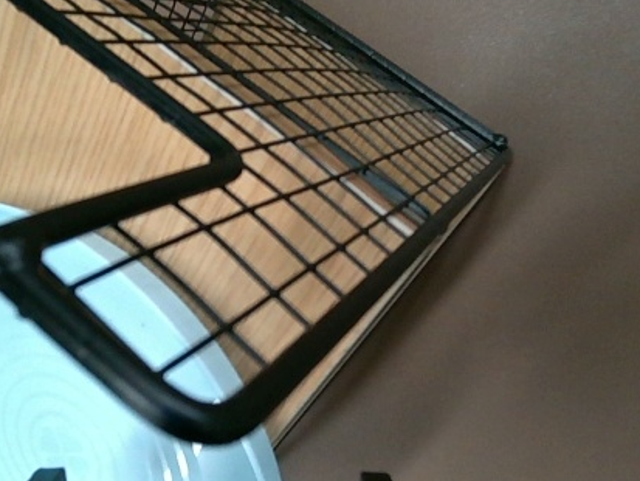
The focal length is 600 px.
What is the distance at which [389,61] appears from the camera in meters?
0.291

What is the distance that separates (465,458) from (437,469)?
0.059ft

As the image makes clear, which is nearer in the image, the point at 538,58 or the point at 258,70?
the point at 258,70

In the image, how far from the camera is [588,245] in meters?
0.278

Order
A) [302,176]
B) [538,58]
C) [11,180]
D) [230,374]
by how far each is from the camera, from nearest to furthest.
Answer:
[302,176] < [230,374] < [11,180] < [538,58]

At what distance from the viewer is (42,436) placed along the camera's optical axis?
0.197m

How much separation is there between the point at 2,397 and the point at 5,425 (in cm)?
1.2

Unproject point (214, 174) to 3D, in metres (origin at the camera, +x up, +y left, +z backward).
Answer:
(0.010, 0.016, -0.092)

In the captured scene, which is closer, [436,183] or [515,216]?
[436,183]

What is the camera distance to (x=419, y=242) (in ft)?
0.400

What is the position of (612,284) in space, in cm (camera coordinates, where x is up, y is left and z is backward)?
(-2.0, -12.9, -27.9)

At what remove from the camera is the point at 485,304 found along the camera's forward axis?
30.2 cm

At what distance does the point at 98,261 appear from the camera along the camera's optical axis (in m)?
0.152

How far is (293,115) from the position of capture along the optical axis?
15.3 cm

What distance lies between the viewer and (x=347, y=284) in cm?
11.0

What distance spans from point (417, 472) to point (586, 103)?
0.210 metres

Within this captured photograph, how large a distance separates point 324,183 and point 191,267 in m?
0.052

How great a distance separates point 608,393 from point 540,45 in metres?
0.161

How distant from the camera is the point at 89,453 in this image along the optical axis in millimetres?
190

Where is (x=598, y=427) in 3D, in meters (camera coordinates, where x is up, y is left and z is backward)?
(-0.090, -0.133, -0.296)

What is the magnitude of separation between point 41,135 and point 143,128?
1.46 inches

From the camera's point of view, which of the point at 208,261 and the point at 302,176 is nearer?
the point at 302,176

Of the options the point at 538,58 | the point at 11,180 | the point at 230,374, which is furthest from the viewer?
the point at 538,58
